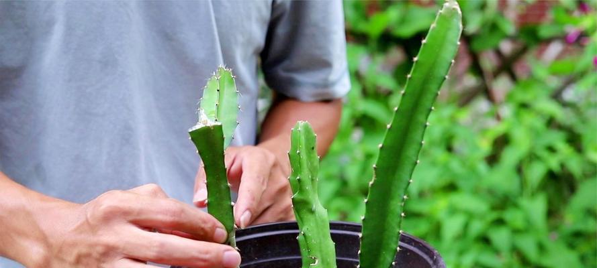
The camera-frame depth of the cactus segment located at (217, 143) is 102.2 cm.
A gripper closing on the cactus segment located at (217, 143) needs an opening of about 3.2 cm.
